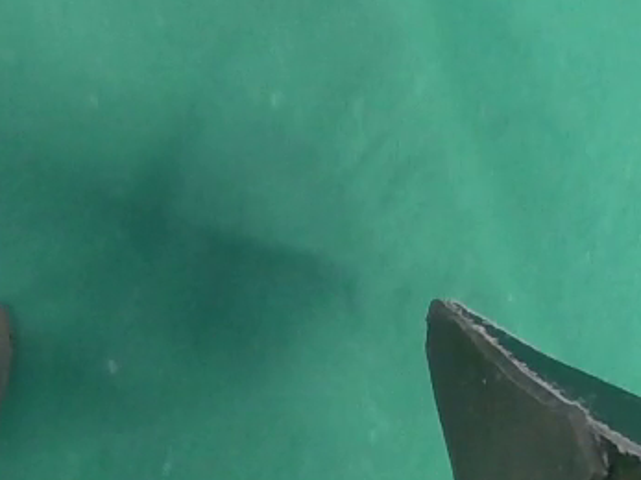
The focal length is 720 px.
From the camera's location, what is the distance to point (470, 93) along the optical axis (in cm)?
17.9

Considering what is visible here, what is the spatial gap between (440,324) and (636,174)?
0.311 feet

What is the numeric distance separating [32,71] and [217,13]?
41 millimetres

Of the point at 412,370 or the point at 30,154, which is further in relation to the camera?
the point at 412,370

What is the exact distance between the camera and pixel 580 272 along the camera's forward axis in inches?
8.00

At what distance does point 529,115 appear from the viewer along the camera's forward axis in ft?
0.612

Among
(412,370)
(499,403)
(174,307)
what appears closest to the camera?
(499,403)

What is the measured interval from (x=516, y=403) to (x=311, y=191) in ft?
0.257

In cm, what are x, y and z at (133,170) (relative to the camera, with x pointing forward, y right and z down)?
(15.3, -4.1, -1.5)

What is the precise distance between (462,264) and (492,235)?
1.1 cm

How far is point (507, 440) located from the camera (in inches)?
4.28

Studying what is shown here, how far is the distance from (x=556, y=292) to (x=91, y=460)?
0.127 m

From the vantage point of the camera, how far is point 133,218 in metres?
0.155

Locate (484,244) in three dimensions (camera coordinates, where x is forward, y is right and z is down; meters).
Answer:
(0.190, 0.042, 0.001)

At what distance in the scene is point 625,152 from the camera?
0.200 meters

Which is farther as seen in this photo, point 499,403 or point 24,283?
point 24,283

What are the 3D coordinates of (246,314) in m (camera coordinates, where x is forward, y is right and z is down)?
(0.169, -0.018, 0.017)

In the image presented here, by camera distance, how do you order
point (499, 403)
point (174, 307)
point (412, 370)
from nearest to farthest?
1. point (499, 403)
2. point (174, 307)
3. point (412, 370)

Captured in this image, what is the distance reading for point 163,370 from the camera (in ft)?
0.539

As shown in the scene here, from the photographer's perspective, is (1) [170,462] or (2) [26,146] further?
(1) [170,462]

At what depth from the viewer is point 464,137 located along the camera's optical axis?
18.1 cm

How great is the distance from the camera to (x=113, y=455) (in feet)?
0.538
